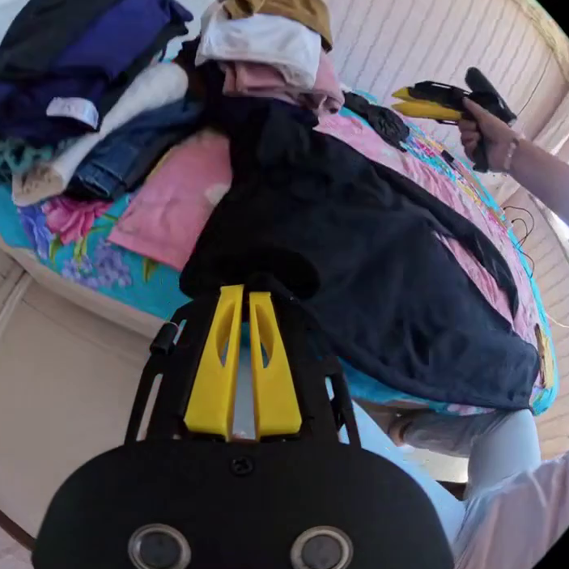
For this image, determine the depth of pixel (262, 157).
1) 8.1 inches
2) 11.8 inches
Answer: 2
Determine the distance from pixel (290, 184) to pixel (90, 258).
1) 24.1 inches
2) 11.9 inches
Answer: 2
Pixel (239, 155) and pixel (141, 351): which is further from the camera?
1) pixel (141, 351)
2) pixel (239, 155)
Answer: 1
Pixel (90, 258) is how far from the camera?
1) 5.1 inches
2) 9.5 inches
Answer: 2
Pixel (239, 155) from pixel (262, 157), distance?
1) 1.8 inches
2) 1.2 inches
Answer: 1
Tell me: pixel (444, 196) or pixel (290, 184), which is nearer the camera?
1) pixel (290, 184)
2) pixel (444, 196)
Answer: 1
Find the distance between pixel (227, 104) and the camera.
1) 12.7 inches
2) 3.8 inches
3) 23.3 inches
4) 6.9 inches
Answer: 1
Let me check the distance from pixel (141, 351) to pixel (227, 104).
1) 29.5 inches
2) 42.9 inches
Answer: 1
